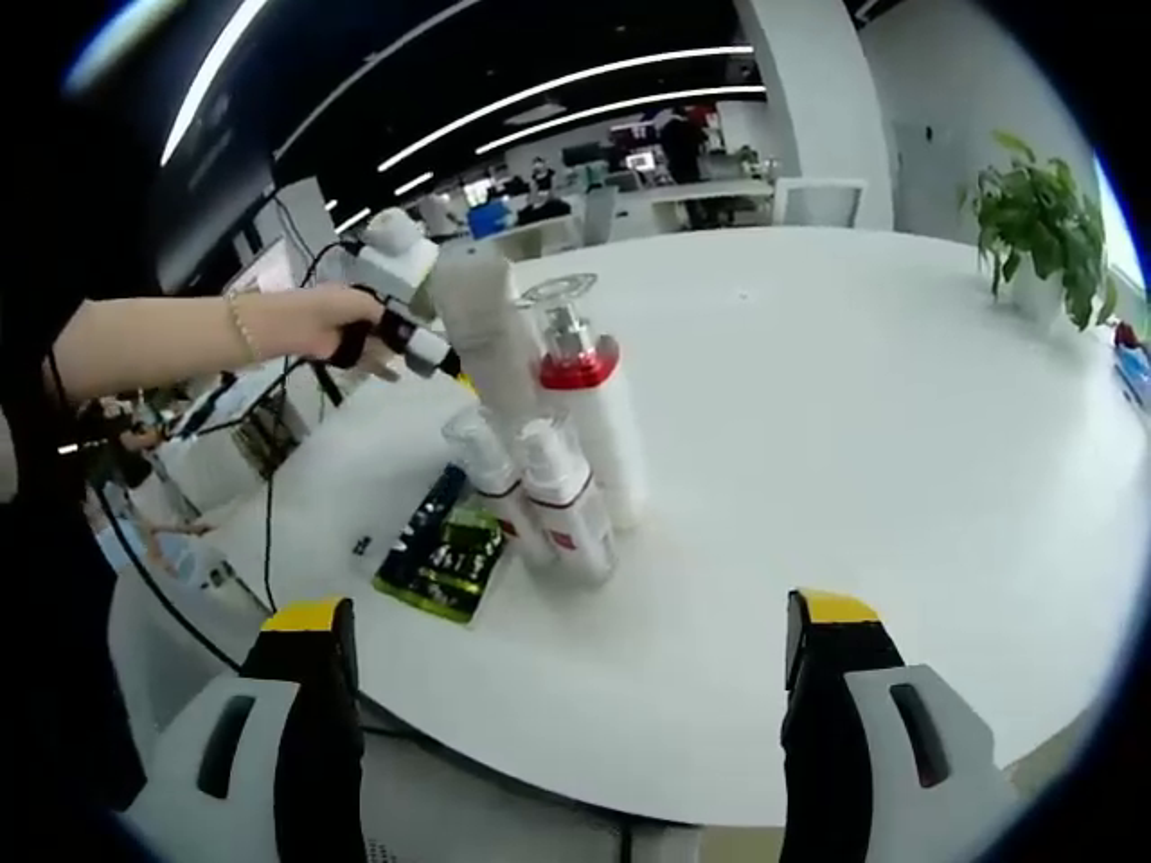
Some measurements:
From this photo, how wide is the shorter white bottle at (562, 486) in inches?
Answer: Roughly 1.4in.
